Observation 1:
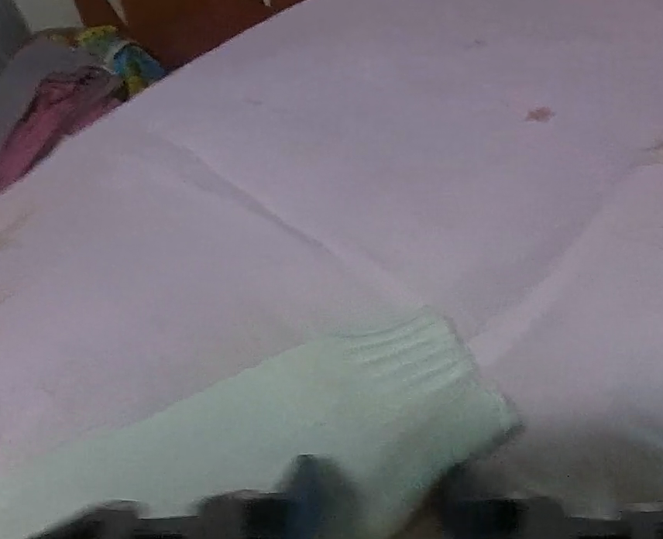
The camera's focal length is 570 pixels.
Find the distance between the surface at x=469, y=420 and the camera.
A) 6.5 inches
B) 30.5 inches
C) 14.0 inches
A) 6.5 inches
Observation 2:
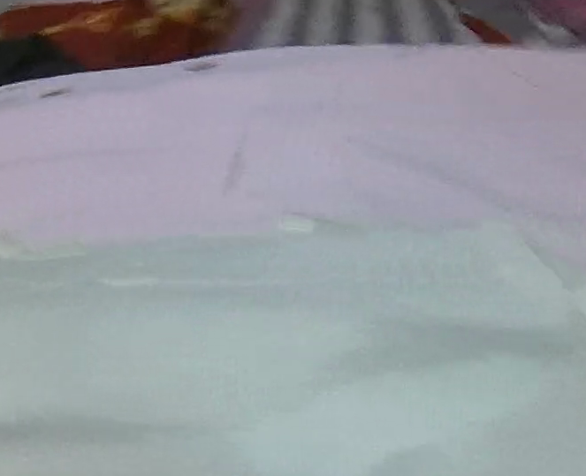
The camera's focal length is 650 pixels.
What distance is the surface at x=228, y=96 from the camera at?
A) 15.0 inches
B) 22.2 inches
A) 15.0 inches
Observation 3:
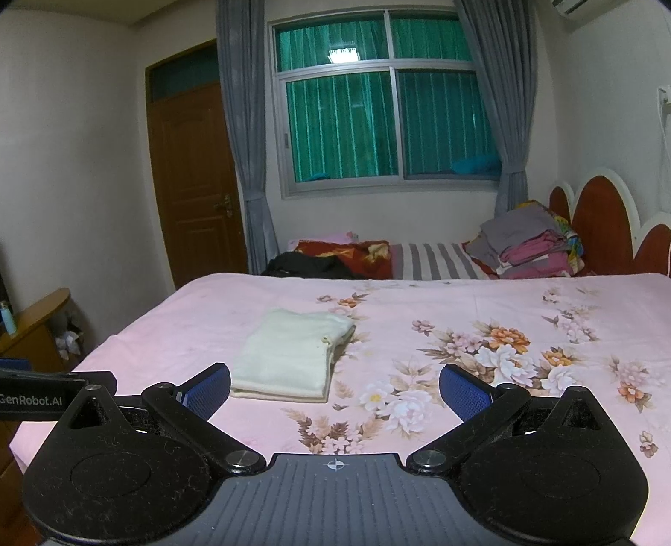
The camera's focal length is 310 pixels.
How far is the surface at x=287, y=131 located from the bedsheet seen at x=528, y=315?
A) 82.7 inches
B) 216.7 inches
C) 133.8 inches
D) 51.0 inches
A) 82.7 inches
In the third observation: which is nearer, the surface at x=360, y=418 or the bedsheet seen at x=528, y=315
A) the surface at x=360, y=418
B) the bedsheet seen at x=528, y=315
A) the surface at x=360, y=418
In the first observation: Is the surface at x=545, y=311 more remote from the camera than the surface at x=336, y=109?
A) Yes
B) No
B) No
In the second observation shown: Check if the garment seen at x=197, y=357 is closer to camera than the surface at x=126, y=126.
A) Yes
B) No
A) Yes
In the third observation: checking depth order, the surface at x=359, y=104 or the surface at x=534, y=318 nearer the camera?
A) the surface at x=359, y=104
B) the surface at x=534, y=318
B) the surface at x=534, y=318
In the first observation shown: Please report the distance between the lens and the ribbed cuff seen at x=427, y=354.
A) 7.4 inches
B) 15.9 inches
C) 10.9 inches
A) 7.4 inches
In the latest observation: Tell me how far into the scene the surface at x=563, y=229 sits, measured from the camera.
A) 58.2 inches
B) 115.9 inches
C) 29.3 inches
A) 58.2 inches
